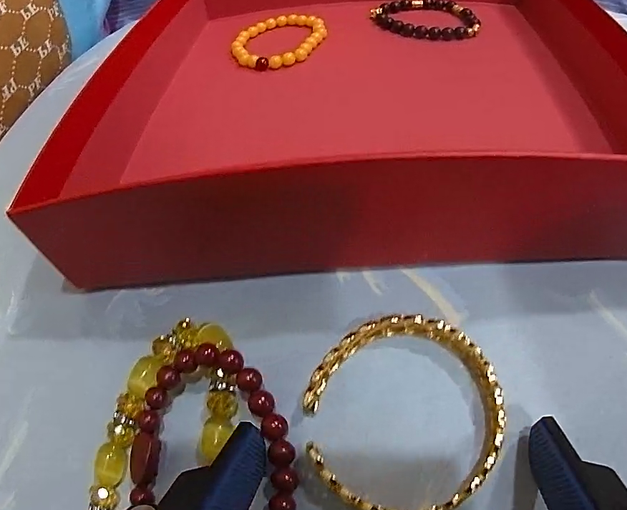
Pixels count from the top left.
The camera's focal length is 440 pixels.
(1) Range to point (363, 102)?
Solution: 20 cm
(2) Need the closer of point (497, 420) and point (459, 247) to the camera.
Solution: Point (497, 420)
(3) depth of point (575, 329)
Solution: 12 cm
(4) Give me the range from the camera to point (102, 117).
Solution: 18 cm
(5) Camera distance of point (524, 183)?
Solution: 11 cm
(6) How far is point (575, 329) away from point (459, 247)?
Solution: 5 cm
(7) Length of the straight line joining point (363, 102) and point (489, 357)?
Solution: 13 cm
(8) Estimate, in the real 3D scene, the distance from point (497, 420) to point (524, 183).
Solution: 7 cm
